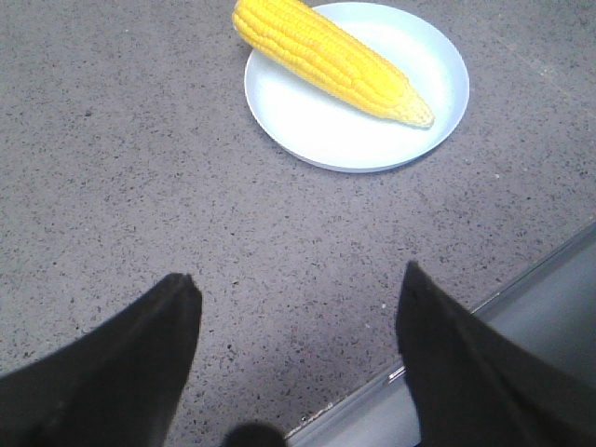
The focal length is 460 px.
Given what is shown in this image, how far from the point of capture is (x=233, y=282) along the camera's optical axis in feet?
1.018

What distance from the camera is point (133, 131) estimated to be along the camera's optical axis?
1.234ft

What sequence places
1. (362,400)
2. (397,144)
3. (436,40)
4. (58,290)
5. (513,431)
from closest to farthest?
1. (513,431)
2. (362,400)
3. (58,290)
4. (397,144)
5. (436,40)

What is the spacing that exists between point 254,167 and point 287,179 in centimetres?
2.8

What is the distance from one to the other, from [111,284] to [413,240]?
0.692 ft

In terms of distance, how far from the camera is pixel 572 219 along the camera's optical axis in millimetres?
330

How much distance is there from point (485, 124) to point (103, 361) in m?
0.362

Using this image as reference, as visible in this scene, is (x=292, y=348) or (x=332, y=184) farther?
(x=332, y=184)

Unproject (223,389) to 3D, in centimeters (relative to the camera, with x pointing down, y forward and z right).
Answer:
(11.3, 27.7, -4.6)

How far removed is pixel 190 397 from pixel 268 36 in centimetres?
26.6

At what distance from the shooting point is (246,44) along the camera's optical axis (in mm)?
426

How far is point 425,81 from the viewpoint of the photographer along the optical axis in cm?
39.2

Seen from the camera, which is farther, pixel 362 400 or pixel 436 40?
pixel 436 40

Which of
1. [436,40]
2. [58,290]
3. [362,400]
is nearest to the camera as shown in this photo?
[362,400]

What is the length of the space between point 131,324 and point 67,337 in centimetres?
24.5

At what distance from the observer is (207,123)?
380 millimetres

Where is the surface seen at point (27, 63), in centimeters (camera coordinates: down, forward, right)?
(-12.6, 41.8, -24.6)

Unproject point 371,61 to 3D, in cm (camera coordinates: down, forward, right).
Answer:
(-10.7, 34.9, 5.5)

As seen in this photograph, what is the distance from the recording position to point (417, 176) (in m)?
0.350

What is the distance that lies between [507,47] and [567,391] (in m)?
0.414

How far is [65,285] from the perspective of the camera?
312 millimetres

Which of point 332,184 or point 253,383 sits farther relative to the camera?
point 332,184

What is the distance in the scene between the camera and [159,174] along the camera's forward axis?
0.355m
